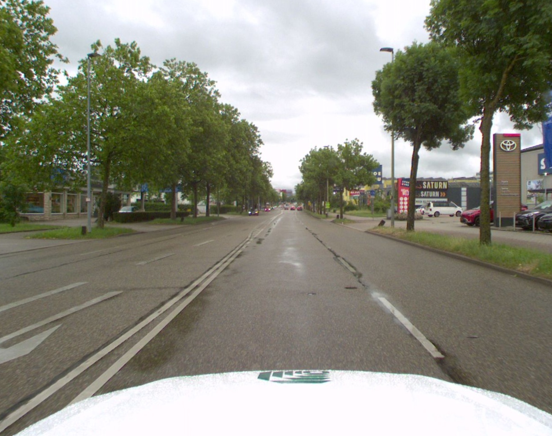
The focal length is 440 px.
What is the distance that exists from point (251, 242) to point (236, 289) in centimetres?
1100

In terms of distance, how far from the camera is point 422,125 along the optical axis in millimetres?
20878

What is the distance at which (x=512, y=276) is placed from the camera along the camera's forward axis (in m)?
8.96

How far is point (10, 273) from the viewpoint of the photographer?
38.3 ft

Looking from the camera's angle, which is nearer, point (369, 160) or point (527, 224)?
point (527, 224)

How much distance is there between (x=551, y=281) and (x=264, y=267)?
628cm

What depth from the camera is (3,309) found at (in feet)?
23.4

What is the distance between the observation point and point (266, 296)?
7579 millimetres

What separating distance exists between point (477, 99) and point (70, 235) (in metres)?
21.0

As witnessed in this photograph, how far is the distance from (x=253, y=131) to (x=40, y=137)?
1389 inches

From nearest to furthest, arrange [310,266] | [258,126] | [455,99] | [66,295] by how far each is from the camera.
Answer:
[66,295]
[310,266]
[455,99]
[258,126]

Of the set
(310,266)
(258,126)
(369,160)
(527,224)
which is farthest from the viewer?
(258,126)

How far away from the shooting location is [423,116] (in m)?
17.1

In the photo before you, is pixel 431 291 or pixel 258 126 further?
pixel 258 126

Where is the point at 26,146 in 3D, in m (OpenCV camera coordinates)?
(-15.83, -4.52, 28.21)

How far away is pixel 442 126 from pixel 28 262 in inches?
672

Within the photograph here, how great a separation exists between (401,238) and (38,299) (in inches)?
578

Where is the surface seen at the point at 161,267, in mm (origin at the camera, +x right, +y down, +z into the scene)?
(-3025, 1279, 11784)

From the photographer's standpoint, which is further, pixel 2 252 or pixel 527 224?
pixel 527 224

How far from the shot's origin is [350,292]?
7.65 m

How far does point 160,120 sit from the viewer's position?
26.0 meters

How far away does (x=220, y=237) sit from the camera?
22.5 metres

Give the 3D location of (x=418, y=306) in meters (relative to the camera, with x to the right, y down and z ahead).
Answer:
(2.16, 1.32, 6.56)
